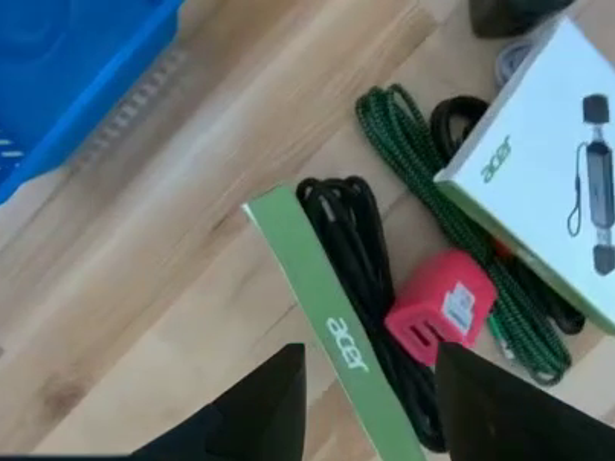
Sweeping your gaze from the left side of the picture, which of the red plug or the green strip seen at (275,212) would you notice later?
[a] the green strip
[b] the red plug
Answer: [b]
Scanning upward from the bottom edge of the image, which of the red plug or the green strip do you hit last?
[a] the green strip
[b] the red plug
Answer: [a]
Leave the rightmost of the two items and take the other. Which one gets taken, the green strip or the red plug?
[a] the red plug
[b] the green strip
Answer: [b]
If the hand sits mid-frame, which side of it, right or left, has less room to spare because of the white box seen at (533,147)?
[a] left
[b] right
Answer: [b]
